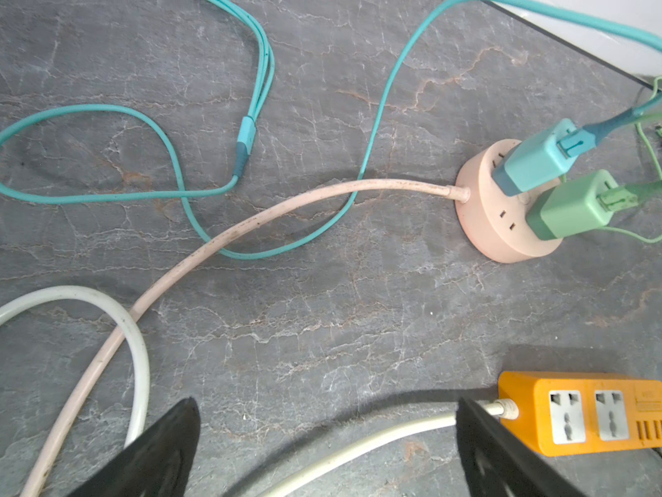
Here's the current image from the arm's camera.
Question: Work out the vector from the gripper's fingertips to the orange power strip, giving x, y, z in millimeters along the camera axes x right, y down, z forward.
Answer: (197, 65, 119)

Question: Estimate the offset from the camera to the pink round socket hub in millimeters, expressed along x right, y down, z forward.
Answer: (134, -27, 226)

